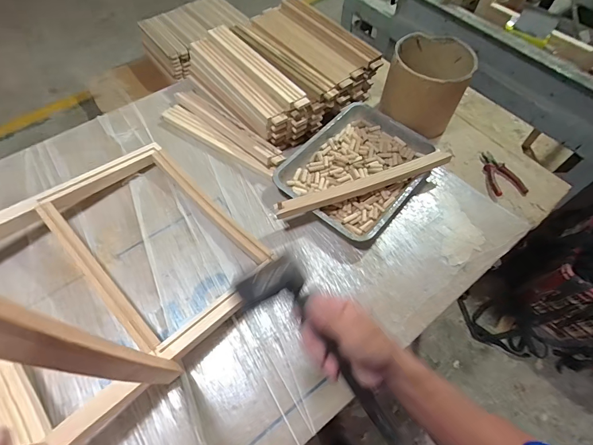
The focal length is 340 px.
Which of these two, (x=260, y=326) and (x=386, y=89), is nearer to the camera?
(x=260, y=326)

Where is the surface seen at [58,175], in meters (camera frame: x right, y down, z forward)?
(-0.622, -0.124, 0.876)

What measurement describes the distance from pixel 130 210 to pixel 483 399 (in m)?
1.479

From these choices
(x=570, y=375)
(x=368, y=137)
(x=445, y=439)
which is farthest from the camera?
(x=570, y=375)

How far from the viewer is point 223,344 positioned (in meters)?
0.677

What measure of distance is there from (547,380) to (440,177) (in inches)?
42.26

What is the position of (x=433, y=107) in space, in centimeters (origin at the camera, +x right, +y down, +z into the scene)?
(35.0, -29.3, 85.5)

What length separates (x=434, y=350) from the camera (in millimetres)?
1424

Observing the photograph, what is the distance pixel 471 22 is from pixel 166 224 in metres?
1.156

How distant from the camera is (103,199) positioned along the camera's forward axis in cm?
83.7

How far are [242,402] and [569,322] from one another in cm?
137.6

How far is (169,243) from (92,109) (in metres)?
1.790

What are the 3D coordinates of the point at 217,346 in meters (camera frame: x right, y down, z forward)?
(-0.159, 0.250, 0.676)

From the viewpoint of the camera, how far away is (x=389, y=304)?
73.0cm

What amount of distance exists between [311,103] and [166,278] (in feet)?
1.805

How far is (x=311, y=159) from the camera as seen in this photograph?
2.924 feet

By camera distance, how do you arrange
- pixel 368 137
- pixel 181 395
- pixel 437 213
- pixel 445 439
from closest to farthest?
pixel 445 439 < pixel 181 395 < pixel 437 213 < pixel 368 137

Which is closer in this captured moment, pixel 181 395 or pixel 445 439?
pixel 445 439

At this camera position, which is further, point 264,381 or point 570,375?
point 570,375

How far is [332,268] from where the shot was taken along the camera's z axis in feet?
2.518

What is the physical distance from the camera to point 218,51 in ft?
3.120

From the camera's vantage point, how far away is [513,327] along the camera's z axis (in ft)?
4.619

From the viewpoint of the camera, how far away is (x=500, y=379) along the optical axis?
1378mm
